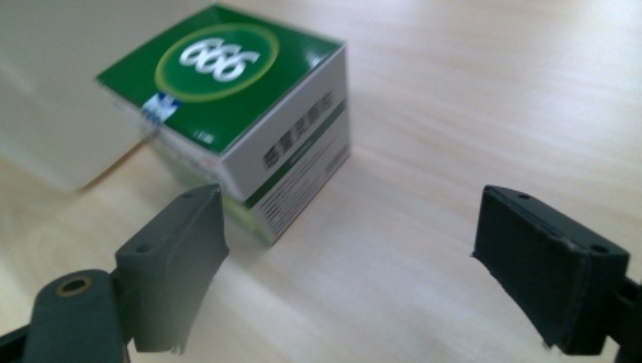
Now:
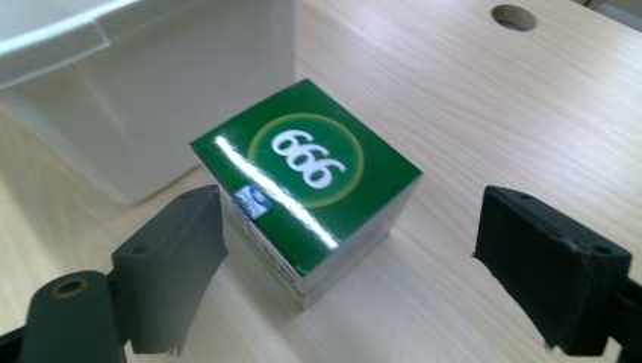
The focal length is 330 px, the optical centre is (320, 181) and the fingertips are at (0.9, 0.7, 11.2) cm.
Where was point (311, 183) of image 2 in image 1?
[222, 76]
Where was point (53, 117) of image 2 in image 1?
out of view
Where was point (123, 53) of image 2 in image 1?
out of view
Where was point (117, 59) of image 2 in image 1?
out of view
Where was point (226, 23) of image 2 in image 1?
out of view
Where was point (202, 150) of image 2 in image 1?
[109, 79]
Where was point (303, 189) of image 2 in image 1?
[213, 85]
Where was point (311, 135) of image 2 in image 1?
[222, 38]
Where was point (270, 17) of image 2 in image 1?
out of view
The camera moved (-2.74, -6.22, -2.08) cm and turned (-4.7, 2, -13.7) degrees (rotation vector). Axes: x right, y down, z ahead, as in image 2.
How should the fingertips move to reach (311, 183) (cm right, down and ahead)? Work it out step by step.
Match in image 1: (222, 76)
Lens distortion: small
Corrected for the turn = (222, 76) rotated by (4.7, -2, 13.7) degrees = (238, 22)
Disparity in y = 22 - 183 = -161 px
Pixels from centre = 22 - 181 = -159 px
Depth = (focal length * move down - pixels from centre * move ahead) / disparity = (330 * (-6.22) - (-159) * (-2.08)) / (-161) = (-2052.6 - 330.72) / (-161) = -2383.32 / (-161) = 14.8 cm
Right of the camera = (x - centre x) * depth / focal length = (311 - 320) * 14.8 / 330 = -0.4 cm
Down from the camera = (y - centre y) * depth / focal length = (183 - 181) * 14.8 / 330 = 0.1 cm
Offset = (right, down, depth) - fingertips = (-0.4, 0.1, 14.8) - (0.9, 0.7, 11.2) = (-1.3, -0.6, 3.6) cm
Between the fingers? no
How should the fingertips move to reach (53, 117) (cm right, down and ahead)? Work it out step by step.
Match in image 1: out of view, so can't triangulate
Depth: about 13.8 cm
Right of the camera = (x - centre x) * depth / focal length = (53 - 320) * 13.8 / 330 = -11.2 cm
Down from the camera = (y - centre y) * depth / focal length = (117 - 181) * 13.8 / 330 = -2.7 cm
Offset = (right, down, depth) - fingertips = (-11.2, -2.7, 13.8) - (0.9, 0.7, 11.2) = (-12.1, -3.4, 2.6) cm
Between the fingers? no
